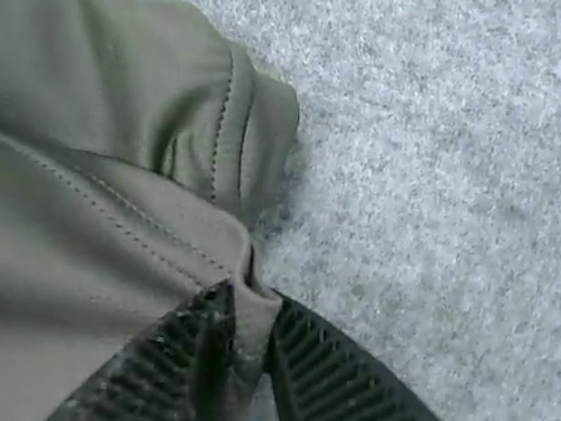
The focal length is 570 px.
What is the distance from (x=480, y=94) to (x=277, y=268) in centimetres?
9.4

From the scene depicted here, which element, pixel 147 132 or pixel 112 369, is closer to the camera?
pixel 112 369

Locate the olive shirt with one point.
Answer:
(34, 168)

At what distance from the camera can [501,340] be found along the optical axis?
184 millimetres

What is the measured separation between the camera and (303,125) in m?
0.186

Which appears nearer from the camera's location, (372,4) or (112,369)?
(112,369)

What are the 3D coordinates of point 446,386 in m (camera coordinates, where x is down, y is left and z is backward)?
(0.056, -0.052, -0.178)

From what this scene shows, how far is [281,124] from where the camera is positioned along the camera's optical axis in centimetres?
16.8

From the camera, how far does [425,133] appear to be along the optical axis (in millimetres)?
193

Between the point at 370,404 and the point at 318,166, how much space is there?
0.328 feet

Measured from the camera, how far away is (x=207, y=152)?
0.159m

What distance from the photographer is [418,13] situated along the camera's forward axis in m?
0.200

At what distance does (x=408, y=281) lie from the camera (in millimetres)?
182

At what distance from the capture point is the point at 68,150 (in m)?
0.160

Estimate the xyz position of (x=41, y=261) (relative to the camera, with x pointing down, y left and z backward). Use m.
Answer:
(0.013, 0.063, -0.151)

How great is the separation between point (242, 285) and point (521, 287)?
0.353 ft

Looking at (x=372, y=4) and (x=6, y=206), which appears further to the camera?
(x=372, y=4)

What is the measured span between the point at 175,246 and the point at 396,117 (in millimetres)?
88
